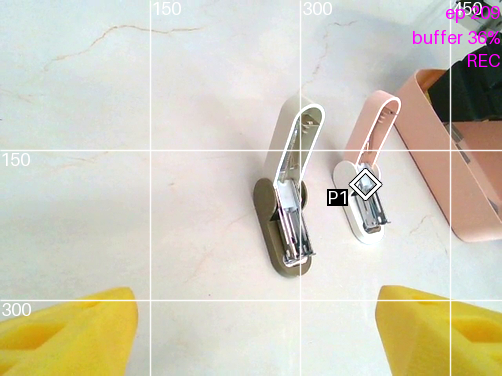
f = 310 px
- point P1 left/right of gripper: right
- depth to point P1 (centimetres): 24
